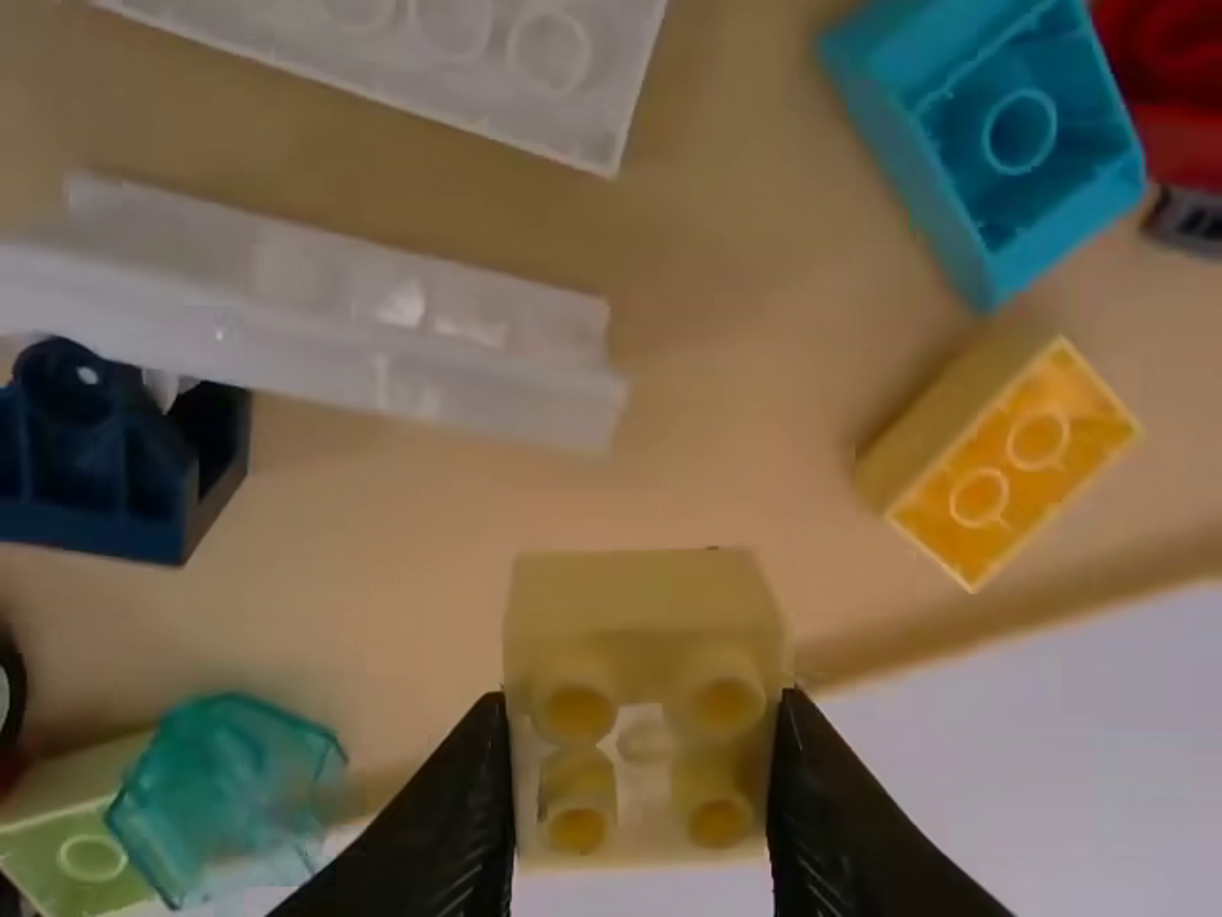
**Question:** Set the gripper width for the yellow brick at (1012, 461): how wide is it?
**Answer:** Best guess: 5 cm.

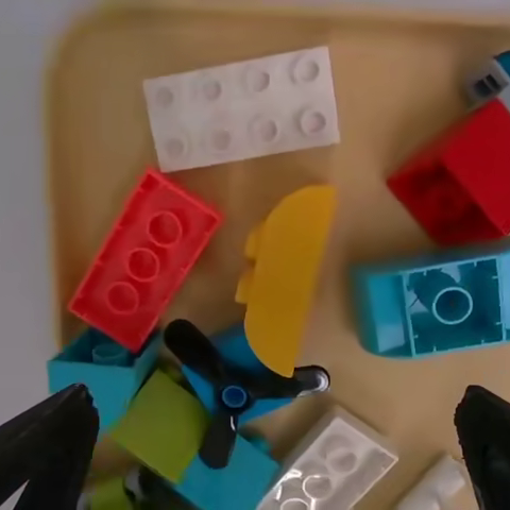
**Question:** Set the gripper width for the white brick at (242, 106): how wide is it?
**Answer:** Best guess: 3 cm.

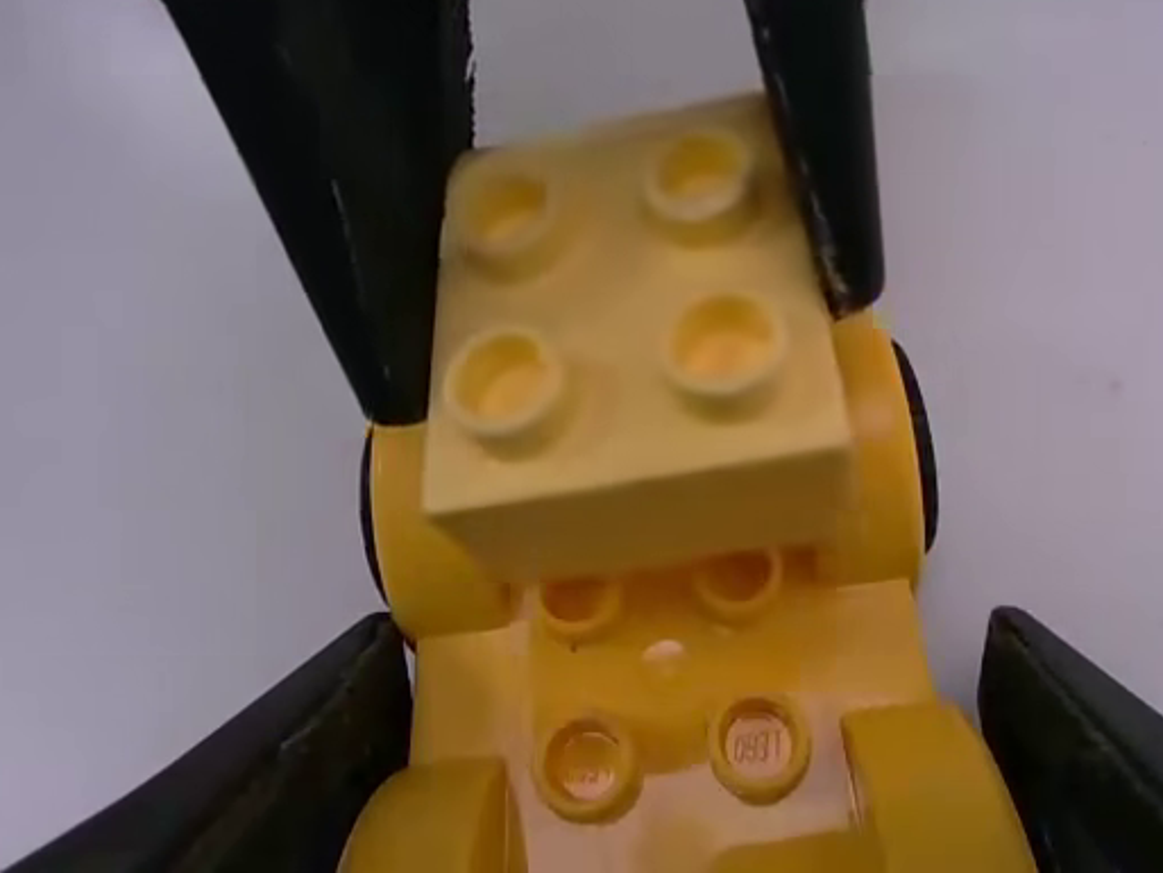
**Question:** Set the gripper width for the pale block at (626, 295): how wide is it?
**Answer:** Best guess: 3 cm.

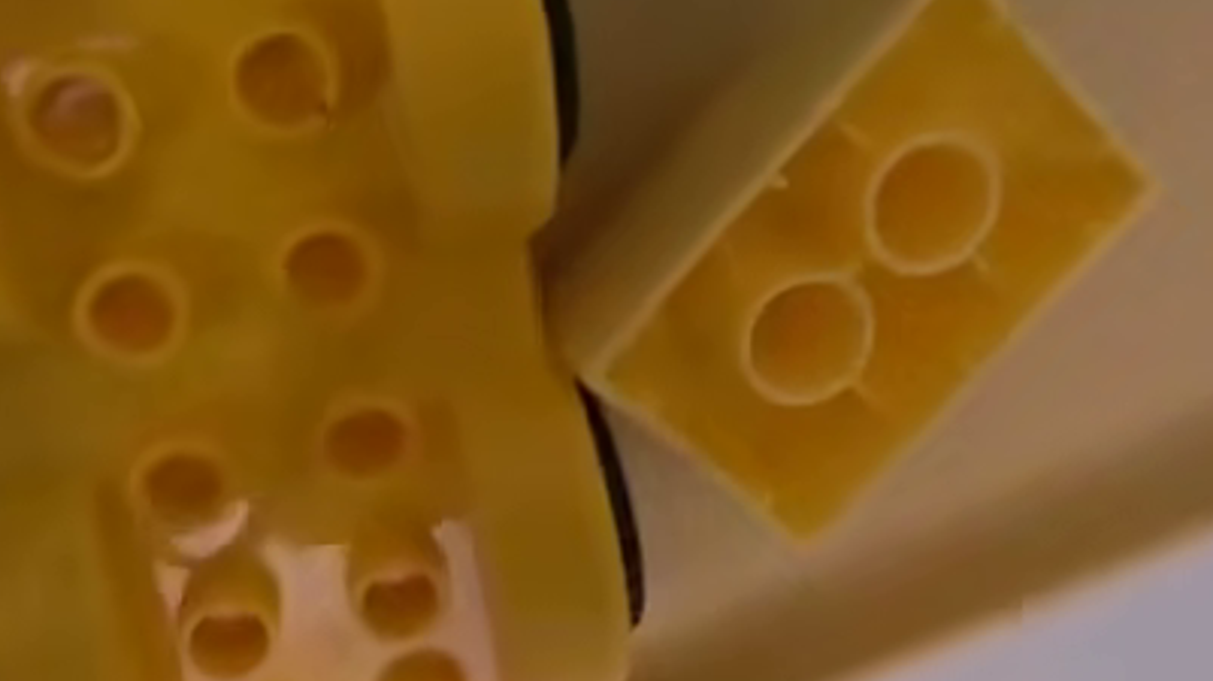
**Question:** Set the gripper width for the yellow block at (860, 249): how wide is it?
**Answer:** Best guess: 5 cm.

